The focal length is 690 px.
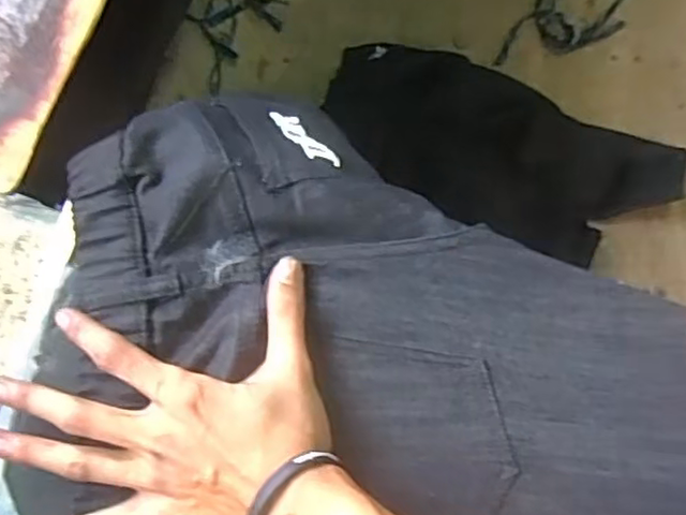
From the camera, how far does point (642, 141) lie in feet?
4.418

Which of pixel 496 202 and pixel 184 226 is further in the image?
pixel 496 202

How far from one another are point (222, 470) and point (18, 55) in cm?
31.4

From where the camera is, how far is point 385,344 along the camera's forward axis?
0.407m

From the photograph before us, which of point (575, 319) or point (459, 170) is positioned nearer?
point (575, 319)

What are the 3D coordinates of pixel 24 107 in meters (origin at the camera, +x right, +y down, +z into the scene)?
(-0.214, -0.100, 0.449)

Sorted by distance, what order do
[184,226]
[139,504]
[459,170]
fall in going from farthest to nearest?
[459,170], [184,226], [139,504]

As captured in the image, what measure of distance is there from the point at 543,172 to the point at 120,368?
1.078 metres

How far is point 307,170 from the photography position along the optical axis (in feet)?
1.404

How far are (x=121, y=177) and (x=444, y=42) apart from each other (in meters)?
1.109

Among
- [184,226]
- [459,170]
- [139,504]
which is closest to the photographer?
[139,504]

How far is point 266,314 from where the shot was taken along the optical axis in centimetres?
39.3

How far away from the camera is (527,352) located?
16.26 inches

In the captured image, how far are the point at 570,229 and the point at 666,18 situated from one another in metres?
0.480

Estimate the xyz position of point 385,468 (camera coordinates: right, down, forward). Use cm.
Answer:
(2.3, 11.9, 39.1)

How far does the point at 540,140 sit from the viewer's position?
51.33 inches

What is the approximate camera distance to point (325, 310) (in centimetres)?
40.8

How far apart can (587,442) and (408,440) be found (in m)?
0.100

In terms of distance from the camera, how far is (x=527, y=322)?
418 millimetres

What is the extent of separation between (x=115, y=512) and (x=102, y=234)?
0.156m

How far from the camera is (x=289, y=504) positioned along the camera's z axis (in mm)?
336

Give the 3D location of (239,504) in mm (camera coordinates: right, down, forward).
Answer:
(-53, 125, 345)

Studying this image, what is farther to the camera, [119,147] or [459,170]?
[459,170]
